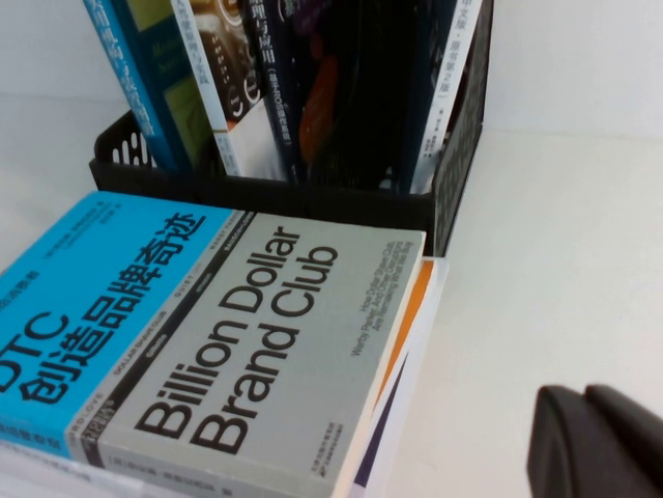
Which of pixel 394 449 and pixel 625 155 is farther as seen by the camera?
pixel 625 155

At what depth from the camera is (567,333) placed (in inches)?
16.28

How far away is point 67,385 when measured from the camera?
0.30m

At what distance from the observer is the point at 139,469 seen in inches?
10.79

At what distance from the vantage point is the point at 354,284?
341 mm

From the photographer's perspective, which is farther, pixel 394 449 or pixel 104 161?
pixel 104 161

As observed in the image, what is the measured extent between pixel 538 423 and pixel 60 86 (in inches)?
29.72

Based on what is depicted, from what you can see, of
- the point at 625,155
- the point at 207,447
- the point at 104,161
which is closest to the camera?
the point at 207,447

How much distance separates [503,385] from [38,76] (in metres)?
0.64

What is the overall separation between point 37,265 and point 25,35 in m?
0.45

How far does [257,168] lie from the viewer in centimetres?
47.0

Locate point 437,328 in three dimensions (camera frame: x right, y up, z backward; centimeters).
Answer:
(7.3, -4.4, -42.5)

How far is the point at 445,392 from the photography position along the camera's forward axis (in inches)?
15.08

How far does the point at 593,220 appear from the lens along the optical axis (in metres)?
0.50

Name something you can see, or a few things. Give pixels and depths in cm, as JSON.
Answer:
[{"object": "orange blob", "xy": [318, 103], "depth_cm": 51.1}]

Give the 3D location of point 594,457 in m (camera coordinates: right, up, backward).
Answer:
(0.037, -0.027, -0.089)

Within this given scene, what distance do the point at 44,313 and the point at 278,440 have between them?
0.16 m

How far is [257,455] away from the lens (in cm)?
26.4
